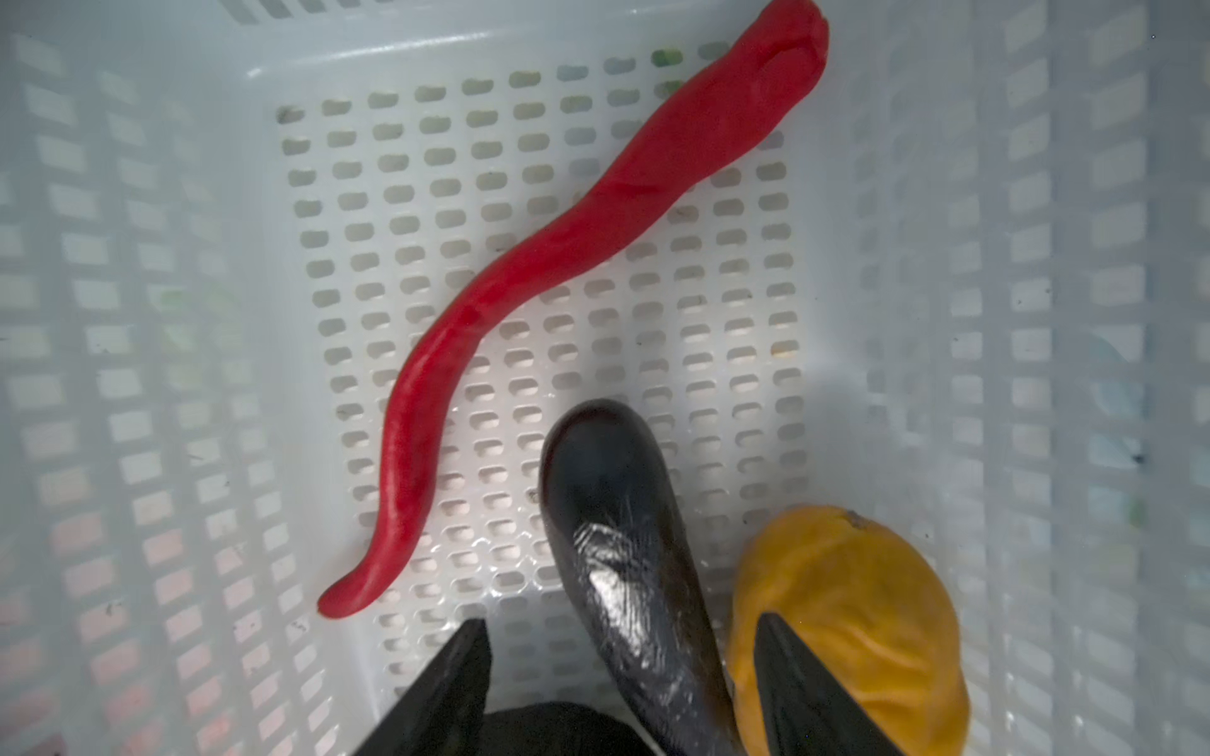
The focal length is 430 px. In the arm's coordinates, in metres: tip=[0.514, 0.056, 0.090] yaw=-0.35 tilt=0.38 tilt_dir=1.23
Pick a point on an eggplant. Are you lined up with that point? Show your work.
Eggplant: at (609, 498)
Spot straight below the gripper: (611, 593)
Offset right in the image ≈ 0.000 m
Offset up in the image ≈ 0.023 m
Image right, in the arm's axes = (cos(yaw), sin(yaw)) = (cos(-0.35), sin(-0.35)) = (0.939, -0.343)
Image up, in the arm's axes = (-sin(yaw), cos(yaw)) = (0.343, 0.939)
Move = offset right * image right + offset up * image up = 0.000 * (0.939, -0.343) + 0.023 * (0.343, 0.939) = (0.008, 0.022) m
New position = tip + move = (0.514, 0.056) + (0.008, 0.022) = (0.522, 0.078) m
Length of the move = sqrt(0.008^2 + 0.022^2) = 0.023 m
Lined up (within 0.02 m)? 0.023 >= 0.02, so no
